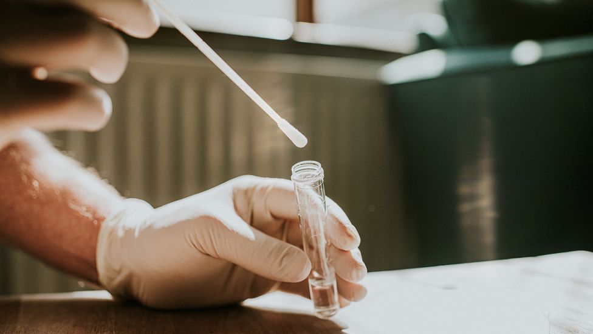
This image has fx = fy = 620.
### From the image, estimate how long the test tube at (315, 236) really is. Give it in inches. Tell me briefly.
3.5 in or so.

